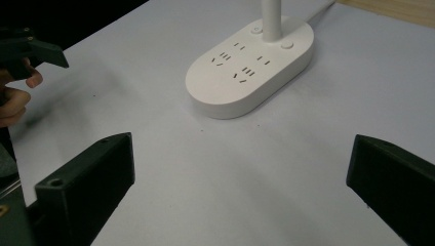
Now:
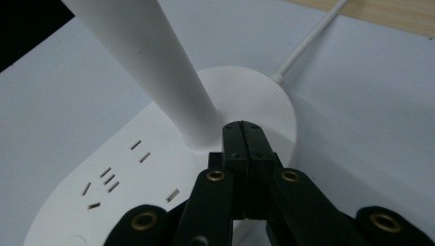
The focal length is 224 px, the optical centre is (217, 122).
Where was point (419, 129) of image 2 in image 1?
[366, 46]
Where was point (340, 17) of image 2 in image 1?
[336, 3]
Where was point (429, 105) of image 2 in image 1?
[372, 38]
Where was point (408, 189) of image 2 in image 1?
[358, 65]
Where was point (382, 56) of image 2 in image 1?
[355, 20]
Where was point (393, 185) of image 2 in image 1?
[352, 64]
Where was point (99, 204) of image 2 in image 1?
[222, 64]
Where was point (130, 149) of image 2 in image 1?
[234, 45]
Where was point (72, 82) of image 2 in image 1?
[169, 29]
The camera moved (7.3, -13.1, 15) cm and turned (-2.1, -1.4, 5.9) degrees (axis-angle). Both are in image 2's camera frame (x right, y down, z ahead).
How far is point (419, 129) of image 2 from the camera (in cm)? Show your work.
Same point in image 1: (366, 46)
Lens distortion: small
Corrected for the turn = (366, 46) rotated by (2.1, 1.4, -5.9) degrees = (367, 20)
Parallax in y = 20 - 129 = -109 px
Pixels from centre = 20 - 122 = -102 px
Depth = (focal length * move down - pixels from centre * move ahead) / parallax = (224 * (-13.1) - (-102) * 15) / (-109) = (-2934.4 - (-1530)) / (-109) = -1404.4 / (-109) = 12.9 cm
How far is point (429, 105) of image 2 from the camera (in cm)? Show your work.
Same point in image 1: (372, 38)
Lens distortion: small
Corrected for the turn = (372, 38) rotated by (2.1, 1.4, -5.9) degrees = (373, 11)
Parallax in y = 11 - 105 = -94 px
Pixels from centre = 11 - 122 = -111 px
Depth = (focal length * move down - pixels from centre * move ahead) / parallax = (224 * (-13.1) - (-111) * 15) / (-94) = (-2934.4 - (-1665)) / (-94) = -1269.4 / (-94) = 13.5 cm
